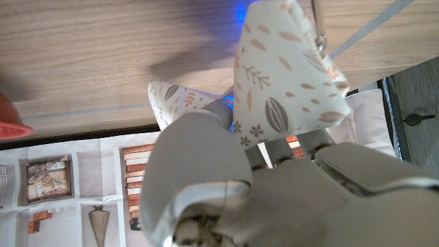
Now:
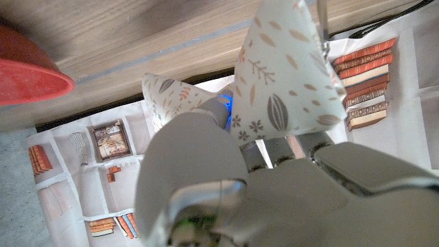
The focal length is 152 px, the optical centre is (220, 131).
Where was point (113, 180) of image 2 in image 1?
[36, 230]
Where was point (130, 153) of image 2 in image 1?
[71, 195]
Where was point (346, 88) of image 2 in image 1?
hidden
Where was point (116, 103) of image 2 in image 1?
[70, 136]
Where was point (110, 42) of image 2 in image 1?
[84, 96]
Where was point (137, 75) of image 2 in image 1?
[103, 118]
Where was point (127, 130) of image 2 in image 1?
[74, 168]
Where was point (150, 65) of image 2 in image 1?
[120, 113]
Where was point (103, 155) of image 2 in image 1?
[31, 196]
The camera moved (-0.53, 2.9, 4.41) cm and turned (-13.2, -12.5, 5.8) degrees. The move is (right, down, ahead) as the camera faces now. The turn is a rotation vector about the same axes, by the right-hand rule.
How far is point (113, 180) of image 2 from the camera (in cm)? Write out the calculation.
In image 1: (36, 230)
Lens distortion: small, but non-square pixels can throw off triangulation
Estimated depth ≈ 61.5 cm
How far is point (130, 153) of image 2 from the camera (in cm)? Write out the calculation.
In image 1: (71, 195)
Lens distortion: small, but non-square pixels can throw off triangulation
Estimated depth ≈ 59.3 cm
